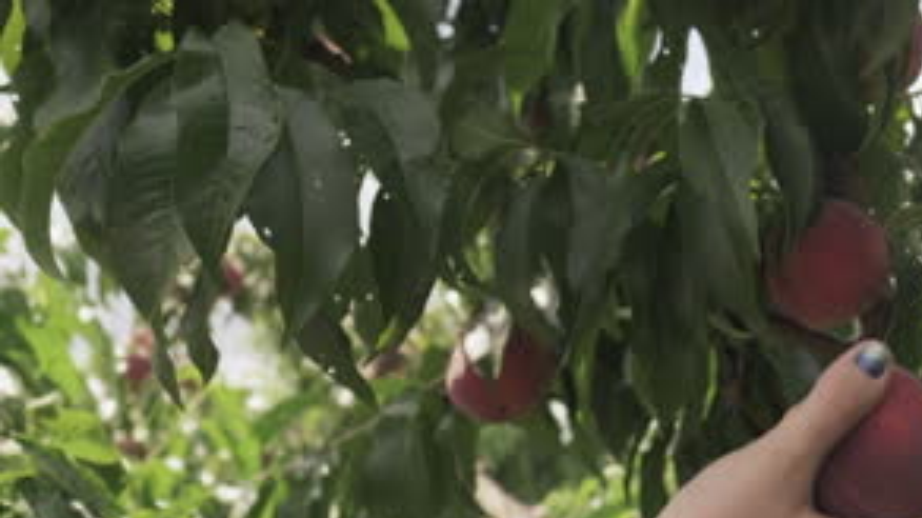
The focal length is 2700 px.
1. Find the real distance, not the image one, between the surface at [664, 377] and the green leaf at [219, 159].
About 27.4 centimeters
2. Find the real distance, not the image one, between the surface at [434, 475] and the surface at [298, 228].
About 51.2 centimeters
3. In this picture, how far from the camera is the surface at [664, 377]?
About 129.2 centimeters
